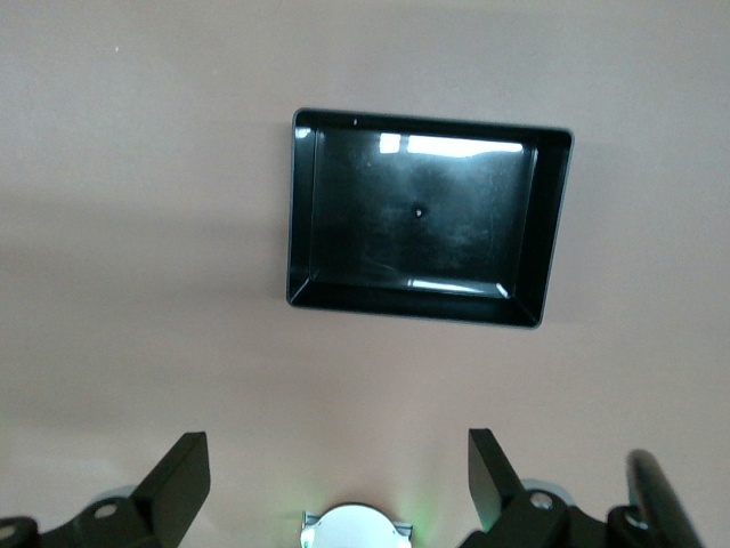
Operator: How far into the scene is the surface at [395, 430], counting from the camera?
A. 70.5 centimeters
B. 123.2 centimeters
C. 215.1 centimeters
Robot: A
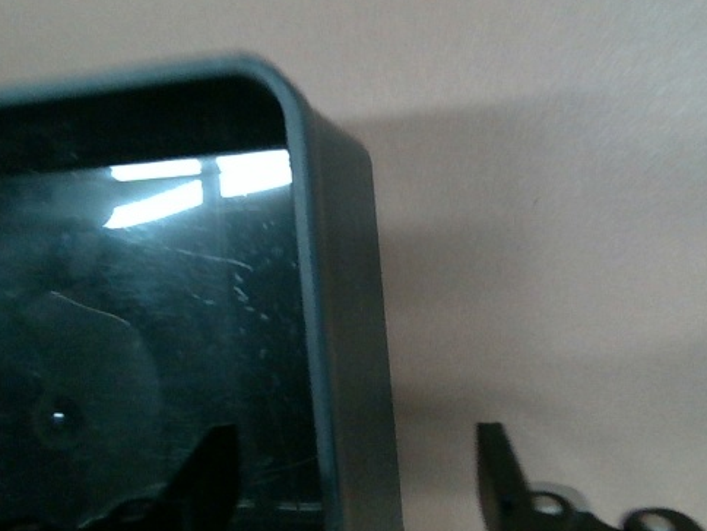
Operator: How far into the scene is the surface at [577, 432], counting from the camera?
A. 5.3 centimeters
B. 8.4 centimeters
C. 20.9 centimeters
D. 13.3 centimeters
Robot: C
